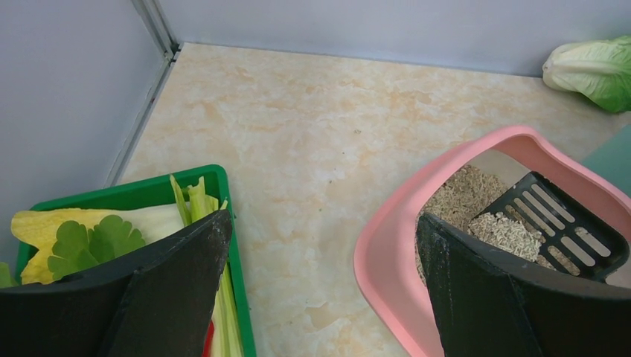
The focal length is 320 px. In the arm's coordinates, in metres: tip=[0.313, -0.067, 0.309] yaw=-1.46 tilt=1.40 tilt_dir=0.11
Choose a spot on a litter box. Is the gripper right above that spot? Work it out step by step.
Litter box: at (393, 289)
Going straight down, the gripper lands at: (314, 311)
Gap right in the picture ~ 0.073 m
Gap up in the picture ~ 0.004 m
Picture right, in the arm's axes = (cos(yaw), sin(yaw)) = (cos(-1.46), sin(-1.46)) = (0.111, -0.994)
Picture up, in the arm's axes = (-sin(yaw), cos(yaw)) = (0.994, 0.111)
Move = gap right * picture right + gap up * picture up = 0.073 * (0.111, -0.994) + 0.004 * (0.994, 0.111) = (0.012, -0.072) m
Goal = tip + move = (0.313, -0.067) + (0.012, -0.072) = (0.325, -0.139) m
Distance to move = sqrt(0.012**2 + (-0.072)**2) = 0.073 m
Lined up (within 0.02 m)? 0.073 >= 0.02, so no
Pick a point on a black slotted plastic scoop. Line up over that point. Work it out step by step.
Black slotted plastic scoop: at (574, 232)
Going straight down, the gripper lands at: (314, 311)
Gap right in the picture ~ 0.282 m
Gap up in the picture ~ 0.068 m
Picture right, in the arm's axes = (cos(yaw), sin(yaw)) = (cos(-1.46), sin(-1.46)) = (0.111, -0.994)
Picture up, in the arm's axes = (-sin(yaw), cos(yaw)) = (0.994, 0.111)
Move = gap right * picture right + gap up * picture up = 0.282 * (0.111, -0.994) + 0.068 * (0.994, 0.111) = (0.099, -0.273) m
Goal = tip + move = (0.313, -0.067) + (0.099, -0.273) = (0.412, -0.340) m
Distance to move = sqrt(0.099**2 + (-0.273)**2) = 0.290 m
Lined up before the move (within 0.02 m)? 0.290 >= 0.02, so no
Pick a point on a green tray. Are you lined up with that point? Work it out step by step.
Green tray: at (147, 193)
Going straight down, the gripper lands at: (314, 311)
Gap right in the picture ~ -0.220 m
Gap up in the picture ~ 0.135 m
Picture right, in the arm's axes = (cos(yaw), sin(yaw)) = (cos(-1.46), sin(-1.46)) = (0.111, -0.994)
Picture up, in the arm's axes = (-sin(yaw), cos(yaw)) = (0.994, 0.111)
Move = gap right * picture right + gap up * picture up = -0.220 * (0.111, -0.994) + 0.135 * (0.994, 0.111) = (0.110, 0.234) m
Goal = tip + move = (0.313, -0.067) + (0.110, 0.234) = (0.423, 0.167) m
Distance to move = sqrt(0.110**2 + 0.234**2) = 0.259 m
Lined up (within 0.02 m)? 0.259 >= 0.02, so no
